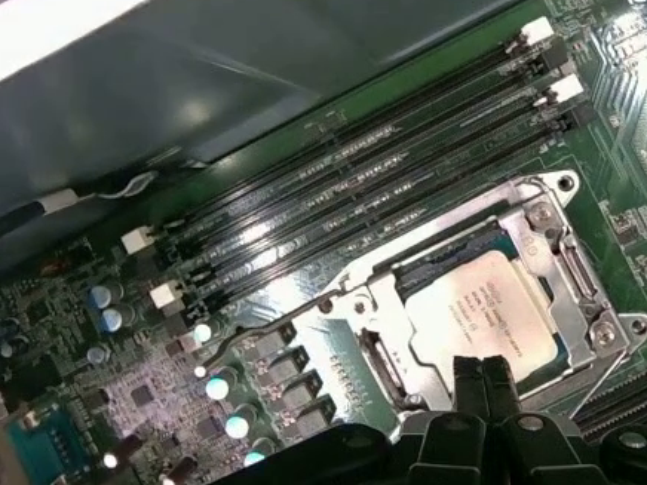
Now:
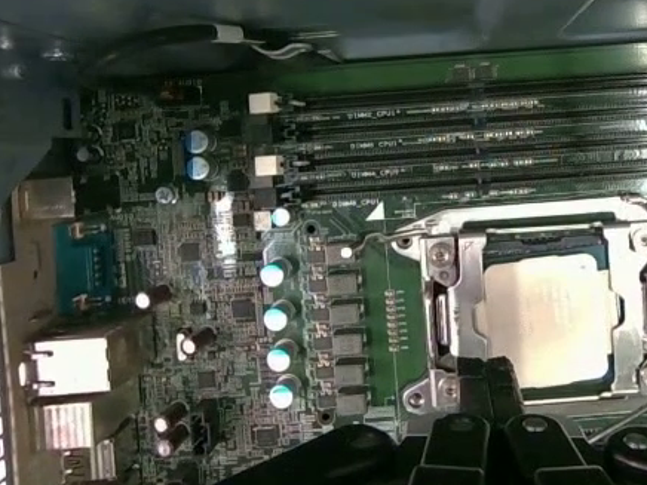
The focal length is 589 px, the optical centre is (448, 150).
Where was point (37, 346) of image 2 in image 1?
out of view
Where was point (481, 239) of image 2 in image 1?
[389, 277]
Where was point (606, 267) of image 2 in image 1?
[516, 255]
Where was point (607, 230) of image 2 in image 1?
[503, 220]
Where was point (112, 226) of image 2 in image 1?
[63, 401]
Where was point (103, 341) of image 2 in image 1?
out of view
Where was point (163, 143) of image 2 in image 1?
[77, 307]
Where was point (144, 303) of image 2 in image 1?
[112, 462]
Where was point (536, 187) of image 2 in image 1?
[424, 206]
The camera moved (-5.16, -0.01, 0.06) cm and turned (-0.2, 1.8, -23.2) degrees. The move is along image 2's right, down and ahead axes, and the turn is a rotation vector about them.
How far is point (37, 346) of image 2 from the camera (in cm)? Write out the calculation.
Match in image 1: out of view, so can't triangulate
Depth by eye ≈ 17.4 cm
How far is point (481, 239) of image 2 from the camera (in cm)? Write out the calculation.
Match in image 1: (389, 277)
Lens distortion: small
Corrected for the turn = (389, 277) rotated by (0.2, -1.8, 23.2) degrees = (326, 238)
Shift in x = 326 − 481 = -155 px
Pixels from centre = 326 − 448 = -122 px
Depth = (focal length × move right − pixels from centre × move ahead) / shift = (589 × (-5.16) − (-122) × 0.06) / (-155) = (-3039.24 − (-7.32)) / (-155) = -3031.92 / (-155) = 19.6 cm
